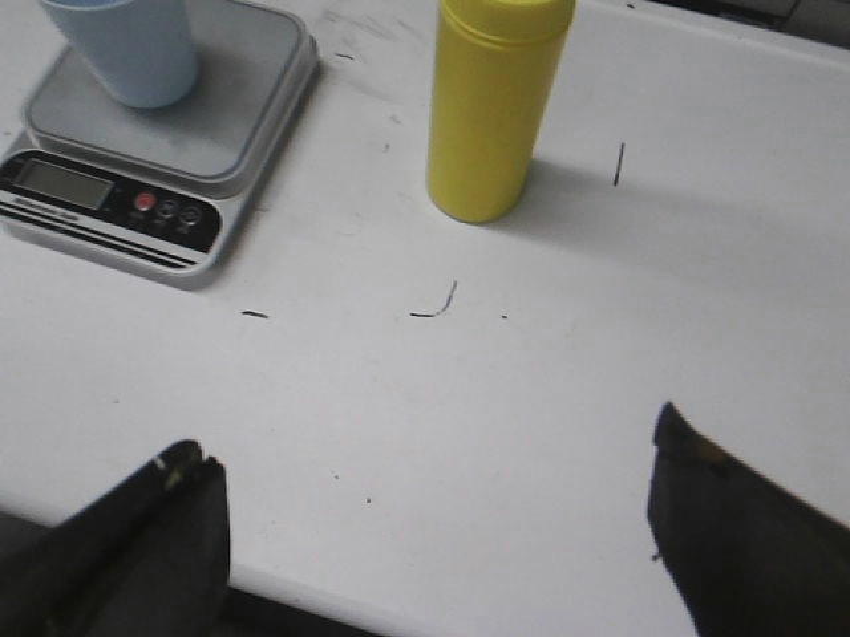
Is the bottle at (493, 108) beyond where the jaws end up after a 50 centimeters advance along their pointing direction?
No.

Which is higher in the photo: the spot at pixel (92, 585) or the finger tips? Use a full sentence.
The finger tips are higher in the photo.

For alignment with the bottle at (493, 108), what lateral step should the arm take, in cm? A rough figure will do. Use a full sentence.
Relative to the jaws, the side-to-side position of the bottle at (493, 108) is 3 centimeters right.

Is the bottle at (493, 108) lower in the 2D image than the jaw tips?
No.

